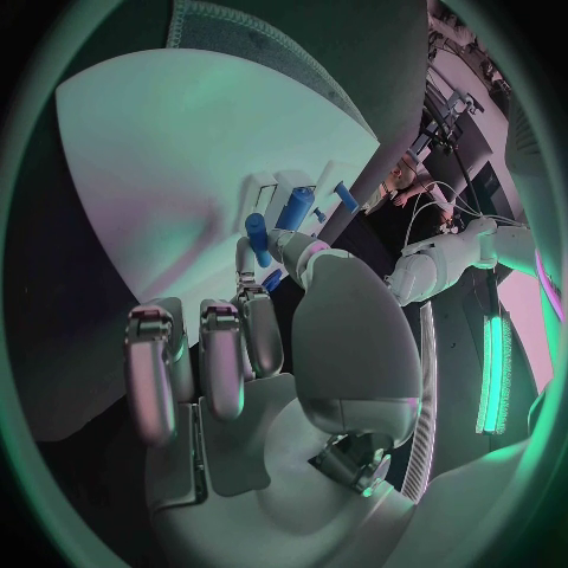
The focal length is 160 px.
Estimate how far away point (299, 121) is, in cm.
10.0
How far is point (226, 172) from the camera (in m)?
0.096
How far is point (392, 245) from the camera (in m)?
2.068
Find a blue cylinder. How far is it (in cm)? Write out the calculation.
Pixel: (295, 212)
Endpoints: (286, 204), (306, 215)
Size in the image = √((306 - 286)² + (215 - 204)²) = 23 px
Physical size ≈ 2.2 cm
Depth = focal length × physical size / size in the image = 160 × 2.2 / 23 = 15.3 cm
